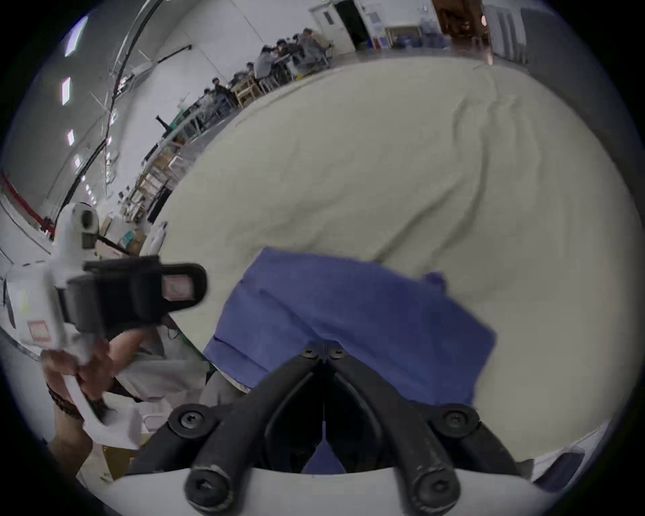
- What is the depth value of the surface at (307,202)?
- Approximately 29.7 centimetres
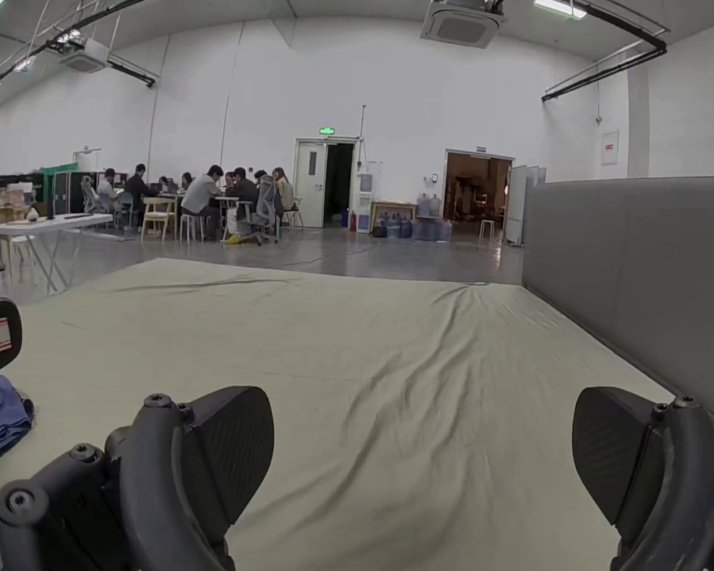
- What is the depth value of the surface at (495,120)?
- Approximately 629.6 centimetres
